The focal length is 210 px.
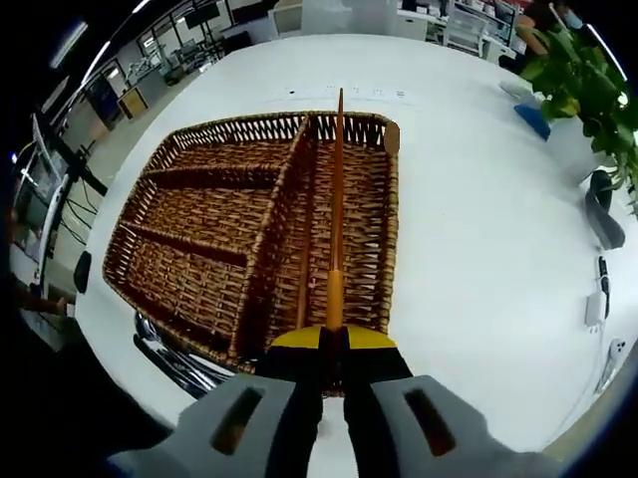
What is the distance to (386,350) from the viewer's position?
81 mm

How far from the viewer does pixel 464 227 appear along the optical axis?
19.1 centimetres

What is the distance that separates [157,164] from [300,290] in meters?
0.306

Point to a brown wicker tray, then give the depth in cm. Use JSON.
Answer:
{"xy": [249, 235], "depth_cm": 20.0}

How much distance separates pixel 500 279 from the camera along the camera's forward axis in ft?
0.539

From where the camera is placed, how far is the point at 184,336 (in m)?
0.120

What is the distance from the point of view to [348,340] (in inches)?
3.65

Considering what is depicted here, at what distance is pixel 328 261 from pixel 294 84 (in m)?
0.366

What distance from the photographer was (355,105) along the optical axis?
0.943 ft

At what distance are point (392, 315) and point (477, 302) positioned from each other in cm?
8.9

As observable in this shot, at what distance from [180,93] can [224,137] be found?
0.555 metres

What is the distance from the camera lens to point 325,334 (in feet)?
0.325

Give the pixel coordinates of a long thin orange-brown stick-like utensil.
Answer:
(337, 209)

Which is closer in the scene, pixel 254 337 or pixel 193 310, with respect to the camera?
pixel 254 337

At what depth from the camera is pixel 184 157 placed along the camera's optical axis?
272mm

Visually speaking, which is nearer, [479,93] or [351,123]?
[351,123]

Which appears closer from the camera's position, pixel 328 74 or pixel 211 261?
pixel 211 261

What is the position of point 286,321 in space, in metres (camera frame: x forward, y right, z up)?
(0.165, -0.038, -0.075)

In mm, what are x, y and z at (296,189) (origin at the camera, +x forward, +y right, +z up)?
(206, -35, 43)
